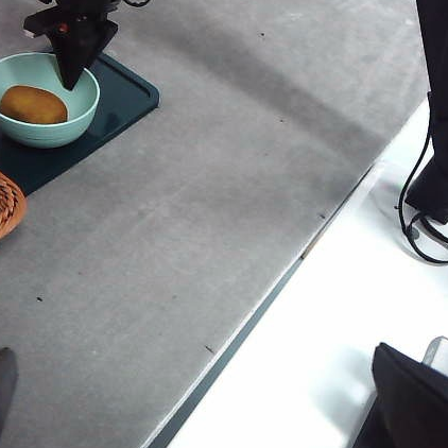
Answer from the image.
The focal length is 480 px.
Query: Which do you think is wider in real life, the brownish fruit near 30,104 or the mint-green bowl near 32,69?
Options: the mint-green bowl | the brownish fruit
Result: the mint-green bowl
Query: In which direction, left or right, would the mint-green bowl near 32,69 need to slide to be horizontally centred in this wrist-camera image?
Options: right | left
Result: right
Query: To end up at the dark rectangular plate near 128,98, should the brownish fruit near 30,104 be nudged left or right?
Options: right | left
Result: right
